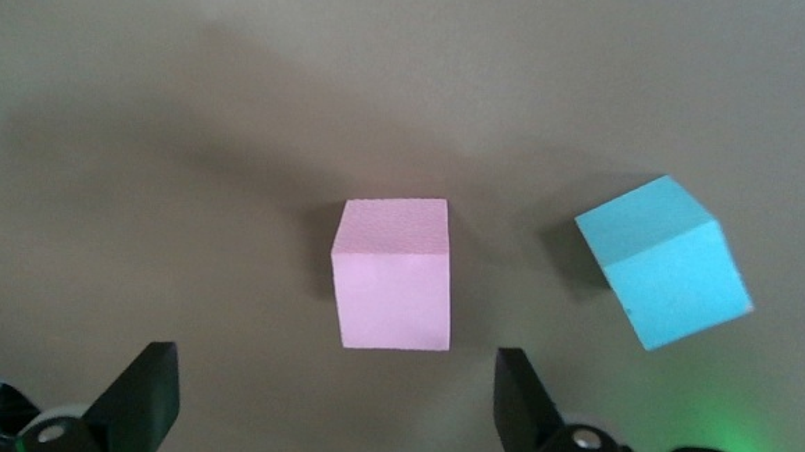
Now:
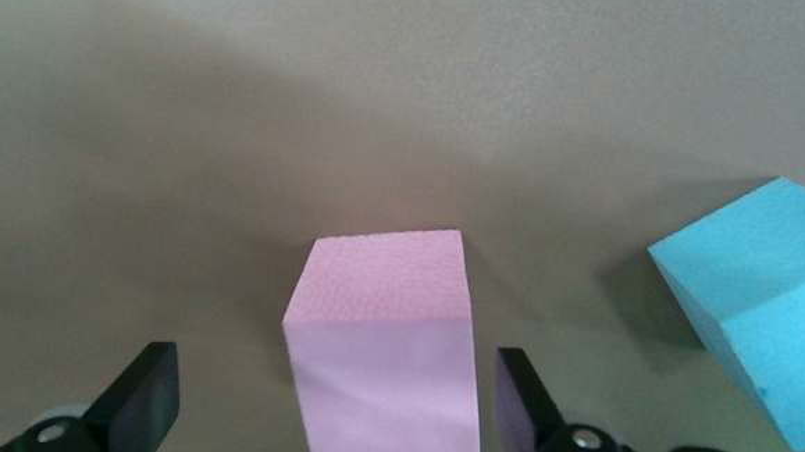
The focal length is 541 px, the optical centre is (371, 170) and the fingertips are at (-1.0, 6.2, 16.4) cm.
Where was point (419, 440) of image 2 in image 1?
[412, 333]
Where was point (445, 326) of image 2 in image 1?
[433, 262]
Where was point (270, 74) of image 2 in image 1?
[322, 86]
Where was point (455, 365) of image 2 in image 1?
[437, 287]
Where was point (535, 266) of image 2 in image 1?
[496, 225]
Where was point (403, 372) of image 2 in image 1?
[405, 291]
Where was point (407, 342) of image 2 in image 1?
[408, 272]
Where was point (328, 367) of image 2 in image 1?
[357, 284]
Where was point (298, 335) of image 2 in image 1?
[339, 262]
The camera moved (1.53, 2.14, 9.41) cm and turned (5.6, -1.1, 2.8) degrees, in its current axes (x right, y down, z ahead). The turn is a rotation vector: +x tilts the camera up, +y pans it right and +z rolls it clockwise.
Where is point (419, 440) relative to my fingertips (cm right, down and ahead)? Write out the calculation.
In image 1: (412, 333)
Lens distortion: small
Corrected for the turn = (412, 333) rotated by (-5.6, 1.1, -2.8) degrees = (434, 390)
Disparity in y = 390 - 440 = -50 px
Pixels from centre = 390 - 170 = 220 px
Depth = (focal length * move down - pixels from centre * move ahead) / disparity = (541 * 2.14 - 220 * 9.41) / (-50) = (1157.74 - 2070.2) / (-50) = -912.46 / (-50) = 18.2 cm
Right of the camera = (x - centre x) * depth / focal length = (419 - 371) * 18.2 / 541 = 1.6 cm
Down from the camera = (y - centre y) * depth / focal length = (440 - 170) * 18.2 / 541 = 9.1 cm
Offset = (right, down, depth) - fingertips = (1.6, 9.1, 18.2) - (-1.0, 6.2, 16.4) = (2.6, 2.9, 1.8) cm
If I closed now, would that point be between the fingertips? no
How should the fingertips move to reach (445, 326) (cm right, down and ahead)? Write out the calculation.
In image 1: (433, 262)
Lens distortion: small, but the parallax is too slight for a reliable depth
Depth: about 16.4 cm
Right of the camera = (x - centre x) * depth / focal length = (445 - 371) * 16.4 / 541 = 2.2 cm
Down from the camera = (y - centre y) * depth / focal length = (326 - 170) * 16.4 / 541 = 4.7 cm
Offset = (right, down, depth) - fingertips = (2.2, 4.7, 16.4) - (-1.0, 6.2, 16.4) = (3.2, -1.5, 0.0) cm
If I closed now, would that point be between the fingertips? maybe
